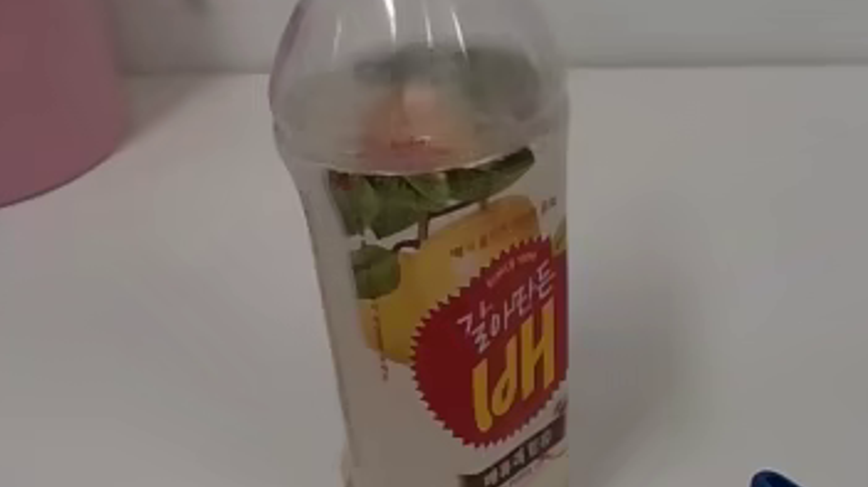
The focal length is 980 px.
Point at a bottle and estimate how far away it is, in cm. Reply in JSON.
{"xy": [421, 122], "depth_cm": 19.7}
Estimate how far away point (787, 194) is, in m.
0.423
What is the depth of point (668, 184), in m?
0.440
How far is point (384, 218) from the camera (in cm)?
20.7
